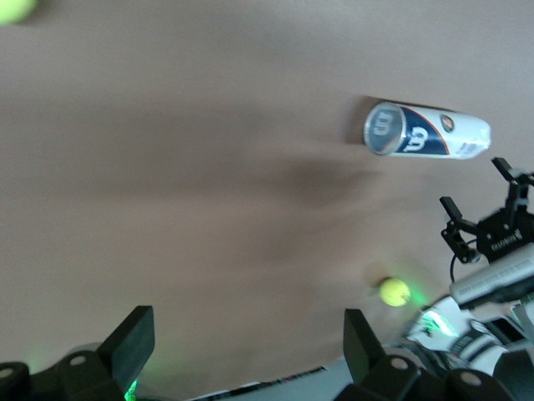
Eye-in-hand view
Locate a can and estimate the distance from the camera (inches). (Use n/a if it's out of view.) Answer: 425,134, 18.0 in
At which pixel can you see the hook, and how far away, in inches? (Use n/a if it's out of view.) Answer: n/a
